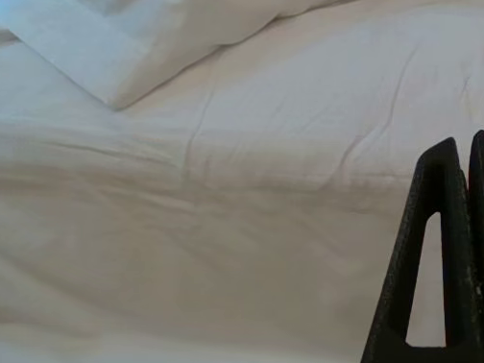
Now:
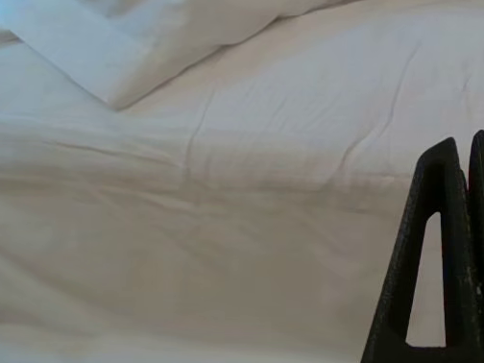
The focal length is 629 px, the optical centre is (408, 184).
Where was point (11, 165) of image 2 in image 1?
[9, 165]
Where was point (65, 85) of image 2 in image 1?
[64, 85]
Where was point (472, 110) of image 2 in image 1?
[472, 110]
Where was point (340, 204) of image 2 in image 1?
[339, 203]
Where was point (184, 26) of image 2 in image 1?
[183, 25]
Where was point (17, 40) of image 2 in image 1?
[16, 40]
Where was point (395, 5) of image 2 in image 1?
[394, 4]
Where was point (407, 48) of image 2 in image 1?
[407, 47]
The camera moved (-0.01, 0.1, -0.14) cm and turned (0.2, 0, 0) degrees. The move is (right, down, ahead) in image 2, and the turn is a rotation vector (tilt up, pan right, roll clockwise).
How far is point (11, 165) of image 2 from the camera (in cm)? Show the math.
In image 1: (9, 165)
Lens distortion: small
Corrected for the turn = (9, 165) rotated by (-0.2, 0, 0) degrees = (9, 167)
Shift in x = 9 − 11 = -2 px, too small to triangulate
Depth by eye ≈ 46.2 cm
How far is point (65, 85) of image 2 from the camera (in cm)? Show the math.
In image 1: (64, 85)
Lens distortion: small
Corrected for the turn = (64, 85) rotated by (-0.2, 0, 0) degrees = (64, 87)
Shift in y = 87 − 85 = 2 px, too small to triangulate
Depth by eye ≈ 45.4 cm
